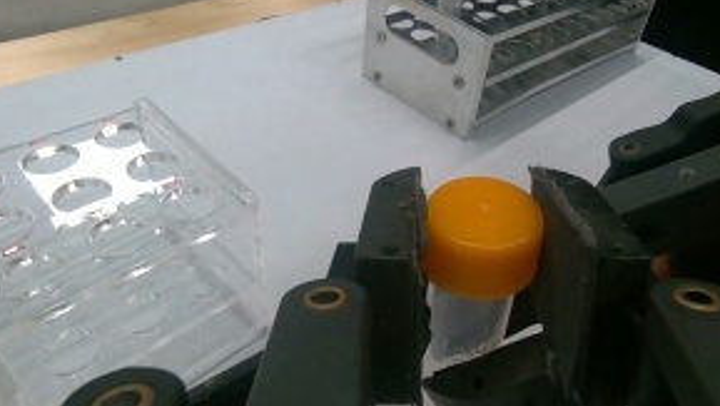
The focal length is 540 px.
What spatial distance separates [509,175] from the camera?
0.33 meters

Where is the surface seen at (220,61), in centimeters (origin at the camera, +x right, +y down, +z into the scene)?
(-9.9, -10.2, 40.3)

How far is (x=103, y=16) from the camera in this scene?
197.6 centimetres

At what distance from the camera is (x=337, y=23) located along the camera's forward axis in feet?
1.52

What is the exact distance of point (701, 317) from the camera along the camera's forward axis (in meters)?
0.06

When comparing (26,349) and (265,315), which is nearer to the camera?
(26,349)

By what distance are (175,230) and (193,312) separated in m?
0.04

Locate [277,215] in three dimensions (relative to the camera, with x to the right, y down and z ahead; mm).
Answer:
(-42, 6, 287)

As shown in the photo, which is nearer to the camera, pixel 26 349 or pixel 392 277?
pixel 392 277

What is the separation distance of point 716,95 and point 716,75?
0.41 metres

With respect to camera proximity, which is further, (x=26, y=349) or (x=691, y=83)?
(x=691, y=83)

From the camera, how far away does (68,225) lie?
179mm

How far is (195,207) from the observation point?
0.19 meters

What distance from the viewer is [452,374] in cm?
10.5

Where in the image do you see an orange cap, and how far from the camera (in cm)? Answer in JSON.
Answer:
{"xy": [484, 235], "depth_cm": 9.0}

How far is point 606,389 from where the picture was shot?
0.08m

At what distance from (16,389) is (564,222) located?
168mm

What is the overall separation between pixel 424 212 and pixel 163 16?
0.47 meters
